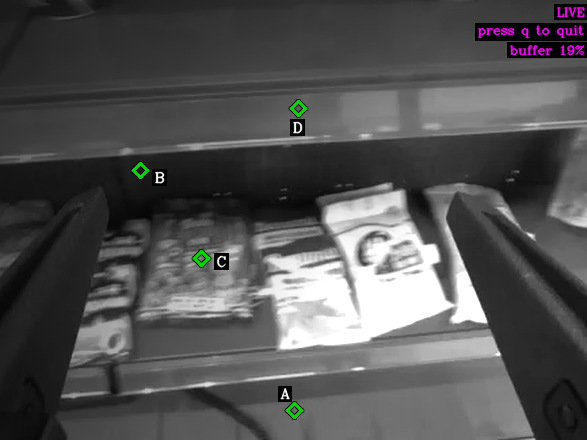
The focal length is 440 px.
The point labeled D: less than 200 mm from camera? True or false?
false
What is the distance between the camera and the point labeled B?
The camera depth at the point labeled B is 711 mm.
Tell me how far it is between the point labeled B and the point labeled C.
The point labeled B and the point labeled C are 180 mm apart.
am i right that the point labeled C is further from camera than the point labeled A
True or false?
false
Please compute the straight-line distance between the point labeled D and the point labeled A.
The vector from the point labeled D to the point labeled A has a length of 793 mm.
